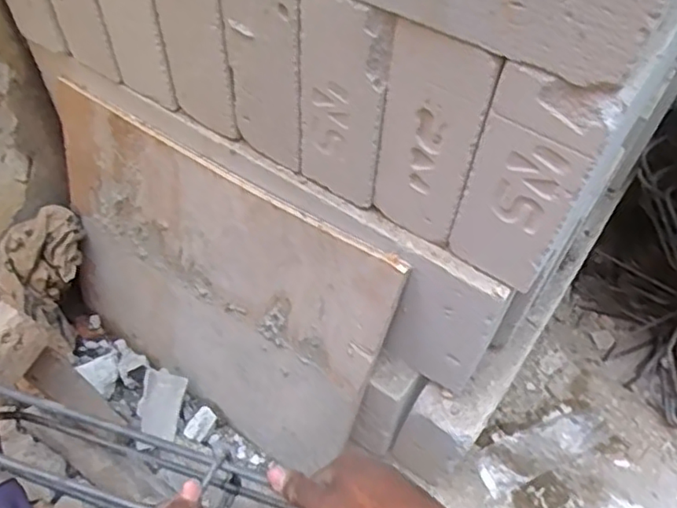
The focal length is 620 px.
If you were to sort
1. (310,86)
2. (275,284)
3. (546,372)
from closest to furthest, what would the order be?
(310,86), (275,284), (546,372)

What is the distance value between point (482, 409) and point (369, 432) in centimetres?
16.1

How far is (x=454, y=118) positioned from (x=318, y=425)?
44.5 centimetres

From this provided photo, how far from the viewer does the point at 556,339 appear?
96.5 centimetres

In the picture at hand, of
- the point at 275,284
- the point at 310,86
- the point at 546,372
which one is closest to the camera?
the point at 310,86

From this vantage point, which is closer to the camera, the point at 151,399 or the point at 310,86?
the point at 310,86

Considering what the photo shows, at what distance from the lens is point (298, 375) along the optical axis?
724 millimetres

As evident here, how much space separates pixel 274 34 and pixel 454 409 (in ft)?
1.413

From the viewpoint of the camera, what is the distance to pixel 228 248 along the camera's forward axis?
677 mm

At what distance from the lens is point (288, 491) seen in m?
0.508

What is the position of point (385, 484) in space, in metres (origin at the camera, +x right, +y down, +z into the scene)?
(0.035, 0.170, 0.467)

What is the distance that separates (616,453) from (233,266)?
0.582 m

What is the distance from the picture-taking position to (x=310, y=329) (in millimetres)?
668

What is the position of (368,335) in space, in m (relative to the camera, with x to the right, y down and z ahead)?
(0.029, 0.080, 0.614)

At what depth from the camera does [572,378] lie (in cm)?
93.1

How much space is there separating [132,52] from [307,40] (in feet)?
0.719

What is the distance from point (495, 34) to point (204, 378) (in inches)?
24.27

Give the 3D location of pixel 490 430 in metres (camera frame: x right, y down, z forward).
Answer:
(0.209, 0.243, 0.876)

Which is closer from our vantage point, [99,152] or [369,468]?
[369,468]

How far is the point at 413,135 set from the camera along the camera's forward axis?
460mm

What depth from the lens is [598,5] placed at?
317 millimetres

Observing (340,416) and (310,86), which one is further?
(340,416)

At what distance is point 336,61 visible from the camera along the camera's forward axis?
0.448 meters
